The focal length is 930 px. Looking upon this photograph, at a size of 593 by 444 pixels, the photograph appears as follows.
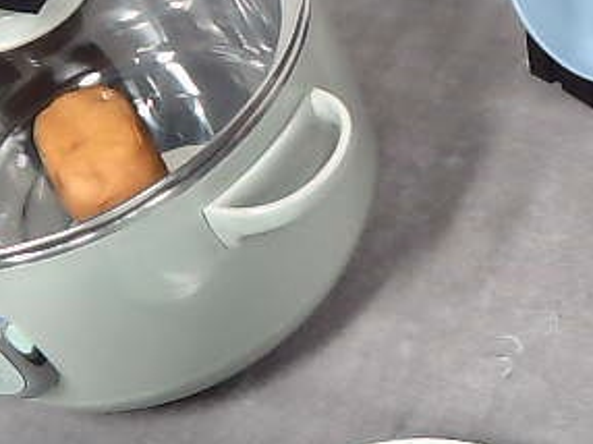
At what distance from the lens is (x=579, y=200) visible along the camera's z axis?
0.467 metres

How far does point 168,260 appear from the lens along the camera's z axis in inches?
14.57

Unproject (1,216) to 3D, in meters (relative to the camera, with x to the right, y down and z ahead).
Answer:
(-0.148, -0.002, 0.483)

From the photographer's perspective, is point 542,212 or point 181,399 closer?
point 181,399

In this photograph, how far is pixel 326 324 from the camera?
0.464 metres

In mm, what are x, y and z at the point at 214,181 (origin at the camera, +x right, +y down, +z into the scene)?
(-31, -15, 364)

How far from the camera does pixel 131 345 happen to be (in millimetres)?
393

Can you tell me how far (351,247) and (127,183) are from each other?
4.25 inches

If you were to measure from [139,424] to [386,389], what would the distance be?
0.124 m

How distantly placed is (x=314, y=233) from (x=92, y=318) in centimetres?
9.8

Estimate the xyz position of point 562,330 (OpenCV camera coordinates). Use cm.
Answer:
(12.3, 5.0, 42.3)

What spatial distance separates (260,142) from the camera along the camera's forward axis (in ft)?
1.224

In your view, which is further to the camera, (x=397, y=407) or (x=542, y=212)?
(x=542, y=212)

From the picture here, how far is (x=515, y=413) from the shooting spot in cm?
40.4

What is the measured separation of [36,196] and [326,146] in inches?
7.01

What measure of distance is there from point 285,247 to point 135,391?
0.315 ft

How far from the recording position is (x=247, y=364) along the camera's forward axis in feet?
1.437

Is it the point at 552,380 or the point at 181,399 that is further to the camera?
the point at 181,399

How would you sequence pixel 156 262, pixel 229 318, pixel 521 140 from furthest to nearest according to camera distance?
pixel 521 140 > pixel 229 318 > pixel 156 262

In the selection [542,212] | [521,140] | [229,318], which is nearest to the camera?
[229,318]

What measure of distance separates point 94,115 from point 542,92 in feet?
0.788

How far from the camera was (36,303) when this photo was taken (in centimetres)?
37.1

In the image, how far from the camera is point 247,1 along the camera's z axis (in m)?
0.465
